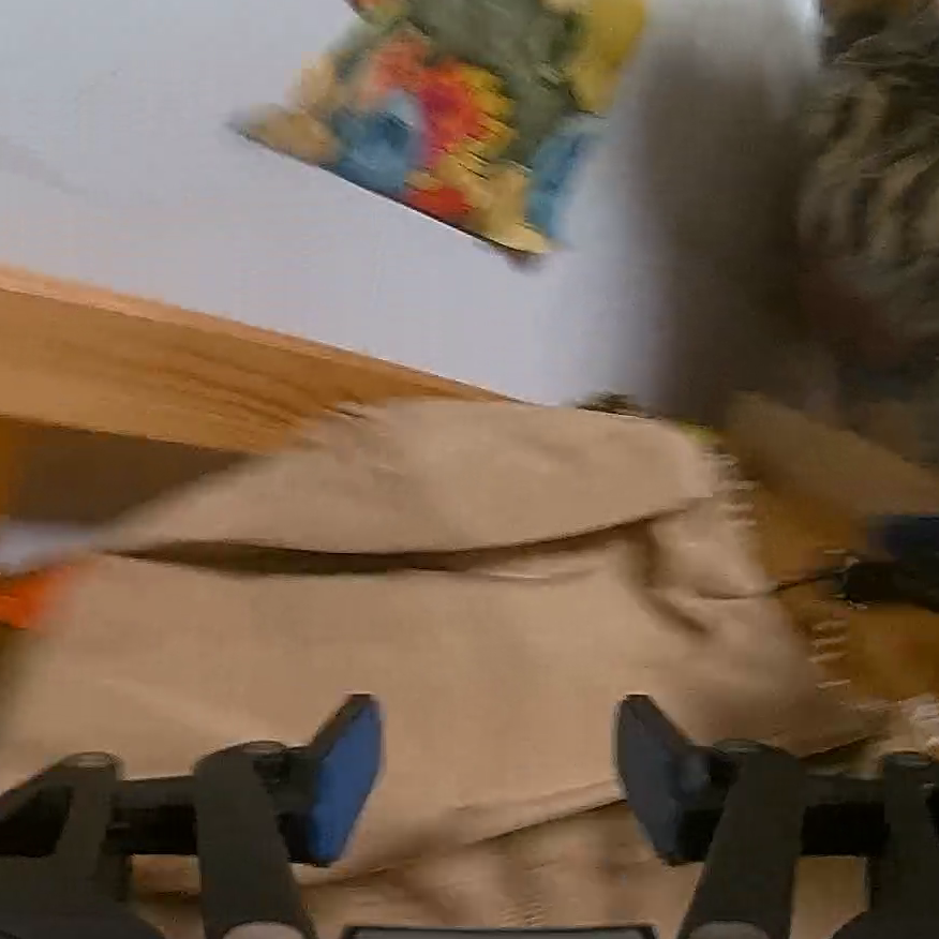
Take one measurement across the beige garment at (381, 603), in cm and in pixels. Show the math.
Real span ≈ 14.7 cm
Endpoints: (332, 418), (448, 849)
Span in the image = √((448 − 332)² + (849 − 418)²) = 446 px
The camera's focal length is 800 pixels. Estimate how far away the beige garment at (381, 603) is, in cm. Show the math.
Distance from the camera = focal length × real span / span in the image = 800 × 14.7 / 446 = 26.4 cm
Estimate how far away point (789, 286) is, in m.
0.686
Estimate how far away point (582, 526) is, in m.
0.288
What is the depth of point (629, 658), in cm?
30.4
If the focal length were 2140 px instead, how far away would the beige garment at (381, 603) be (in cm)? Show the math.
Distance from the camera = focal length × real span / span in the image = 2140 × 14.7 / 446 = 70.5 cm
